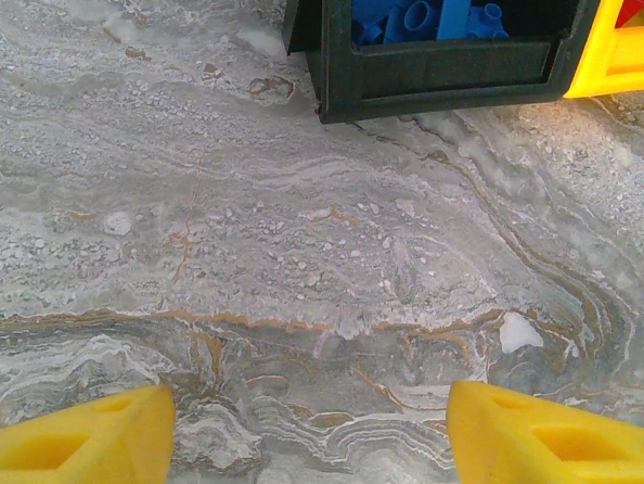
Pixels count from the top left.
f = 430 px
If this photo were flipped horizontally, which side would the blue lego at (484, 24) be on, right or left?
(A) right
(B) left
B
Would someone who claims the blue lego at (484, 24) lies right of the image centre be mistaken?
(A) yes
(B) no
B
